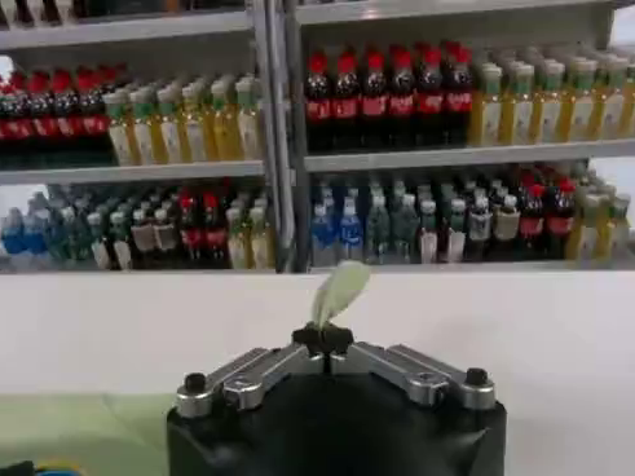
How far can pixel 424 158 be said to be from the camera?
112.1 centimetres

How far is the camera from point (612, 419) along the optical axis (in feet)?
0.929

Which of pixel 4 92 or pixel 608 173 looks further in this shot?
pixel 608 173

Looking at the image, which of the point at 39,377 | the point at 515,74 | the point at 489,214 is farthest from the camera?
the point at 489,214

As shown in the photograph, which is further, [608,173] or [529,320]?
[608,173]

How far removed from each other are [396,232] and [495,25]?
700mm

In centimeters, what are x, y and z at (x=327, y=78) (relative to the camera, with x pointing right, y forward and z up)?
(2.6, 110.8, 41.0)

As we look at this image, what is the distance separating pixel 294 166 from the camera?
3.729 ft

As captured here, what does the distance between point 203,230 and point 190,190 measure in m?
0.152

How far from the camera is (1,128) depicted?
3.896 feet

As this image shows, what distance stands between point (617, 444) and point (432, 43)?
1.270 metres

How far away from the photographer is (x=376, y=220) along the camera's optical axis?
3.935 feet

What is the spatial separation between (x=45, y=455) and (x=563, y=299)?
442mm

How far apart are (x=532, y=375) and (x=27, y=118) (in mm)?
1363

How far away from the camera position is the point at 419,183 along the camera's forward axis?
4.413 feet

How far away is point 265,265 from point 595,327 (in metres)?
0.983

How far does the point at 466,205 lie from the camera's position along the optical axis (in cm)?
119.8

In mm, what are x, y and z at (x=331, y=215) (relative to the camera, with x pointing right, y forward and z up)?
(41, 1255, 65)

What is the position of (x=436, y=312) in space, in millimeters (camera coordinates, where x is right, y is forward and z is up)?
(112, 402, -70)

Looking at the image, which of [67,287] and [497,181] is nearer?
[67,287]

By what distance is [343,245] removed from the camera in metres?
1.245

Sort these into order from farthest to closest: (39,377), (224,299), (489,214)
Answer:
(489,214), (224,299), (39,377)

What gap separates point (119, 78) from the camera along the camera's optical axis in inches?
50.80
